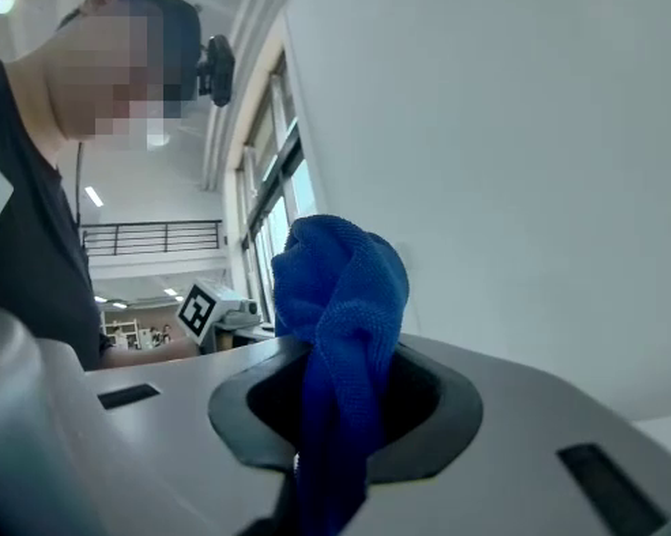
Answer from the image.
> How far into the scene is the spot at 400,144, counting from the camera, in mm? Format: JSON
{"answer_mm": 568}
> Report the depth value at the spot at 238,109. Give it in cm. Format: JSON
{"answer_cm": 270.1}
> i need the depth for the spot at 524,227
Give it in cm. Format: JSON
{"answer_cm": 34.4}
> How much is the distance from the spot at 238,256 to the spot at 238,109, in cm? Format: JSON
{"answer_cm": 273.3}
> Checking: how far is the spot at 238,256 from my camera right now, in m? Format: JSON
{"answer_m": 3.960}
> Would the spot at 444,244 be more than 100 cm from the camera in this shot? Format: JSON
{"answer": false}
